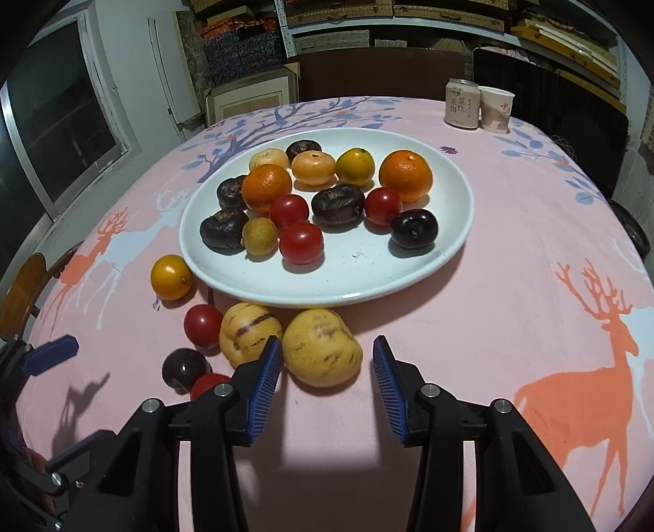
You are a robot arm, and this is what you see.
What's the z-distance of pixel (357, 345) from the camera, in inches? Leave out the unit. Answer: 4.6
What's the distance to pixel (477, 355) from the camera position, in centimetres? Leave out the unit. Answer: 12.3
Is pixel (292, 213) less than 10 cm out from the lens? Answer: no
